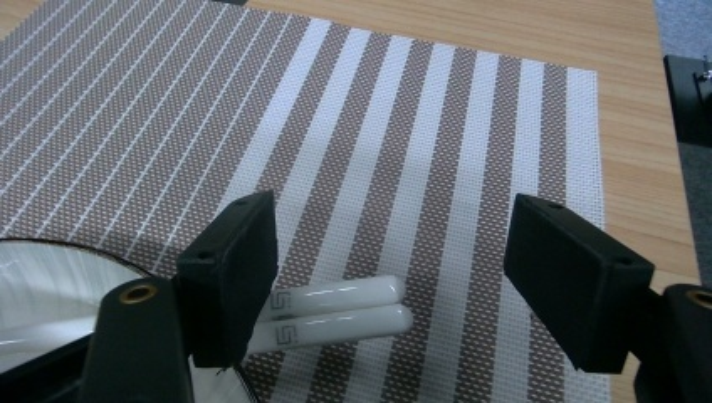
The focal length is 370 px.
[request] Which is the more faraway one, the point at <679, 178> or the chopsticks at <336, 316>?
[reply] The farther one is the point at <679, 178>.
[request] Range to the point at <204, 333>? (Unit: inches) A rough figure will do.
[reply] The depth is 3 in.
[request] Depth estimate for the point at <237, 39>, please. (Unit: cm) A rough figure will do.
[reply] The point at <237, 39> sits about 19 cm away.
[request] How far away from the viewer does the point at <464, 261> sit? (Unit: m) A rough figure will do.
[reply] I'd say 0.14 m.
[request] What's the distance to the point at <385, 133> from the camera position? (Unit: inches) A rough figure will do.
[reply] Depth: 6 in.
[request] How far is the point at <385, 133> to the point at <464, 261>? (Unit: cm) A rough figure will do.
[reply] Roughly 7 cm.
